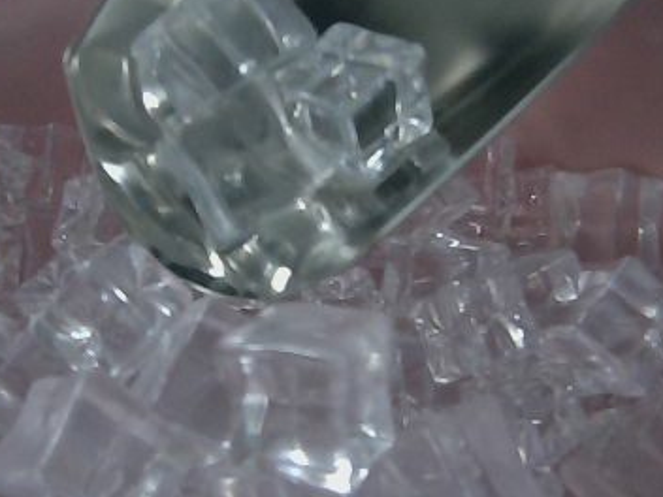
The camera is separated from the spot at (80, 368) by 16.3 cm.
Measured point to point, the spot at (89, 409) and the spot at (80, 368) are 1.4 cm apart.
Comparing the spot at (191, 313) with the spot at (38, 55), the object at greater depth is the spot at (38, 55).
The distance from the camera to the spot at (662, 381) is 18.1 cm.
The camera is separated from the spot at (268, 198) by 16.0 cm.
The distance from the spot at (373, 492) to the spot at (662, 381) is 7.0 cm.
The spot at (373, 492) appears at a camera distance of 14.8 cm.
